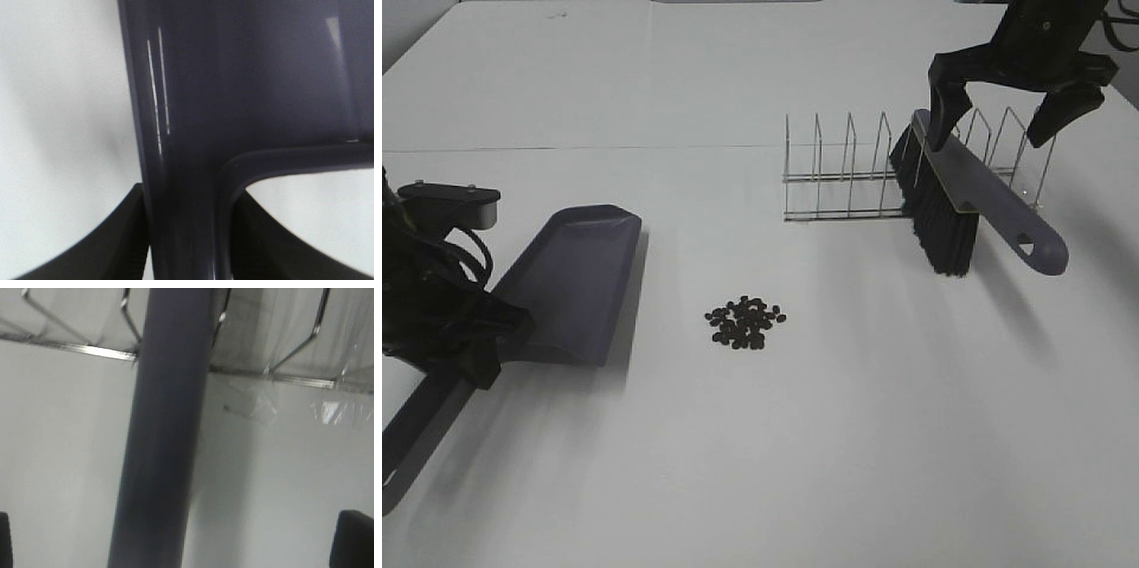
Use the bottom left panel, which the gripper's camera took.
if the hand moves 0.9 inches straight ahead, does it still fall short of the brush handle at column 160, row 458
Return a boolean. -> true
